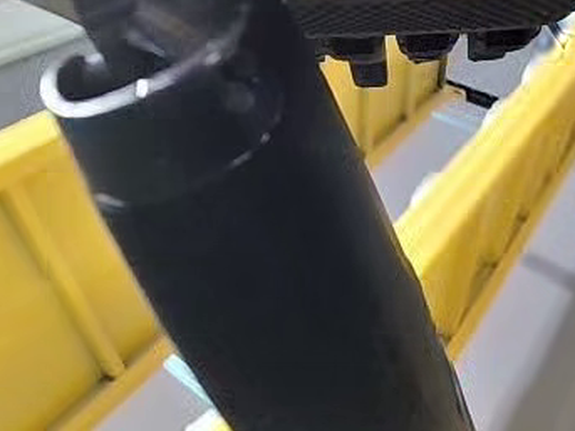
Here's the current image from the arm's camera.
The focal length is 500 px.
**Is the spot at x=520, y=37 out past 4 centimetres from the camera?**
yes

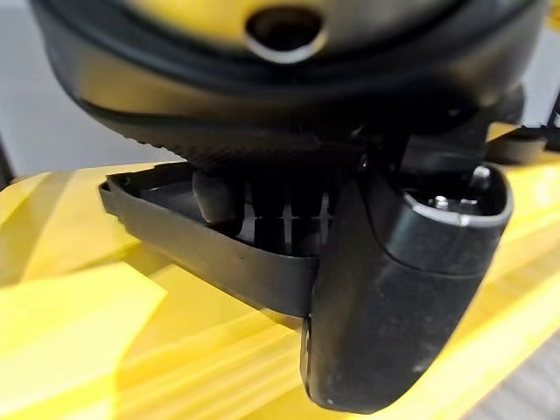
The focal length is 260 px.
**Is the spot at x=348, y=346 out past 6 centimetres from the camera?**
yes

